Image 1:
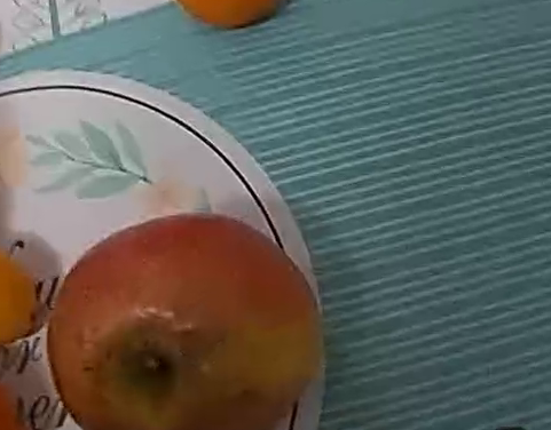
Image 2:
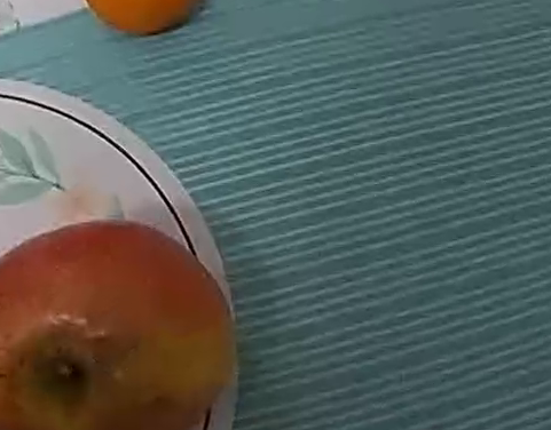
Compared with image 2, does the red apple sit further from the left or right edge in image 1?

left

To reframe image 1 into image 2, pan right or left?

right

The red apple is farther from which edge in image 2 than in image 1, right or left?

right

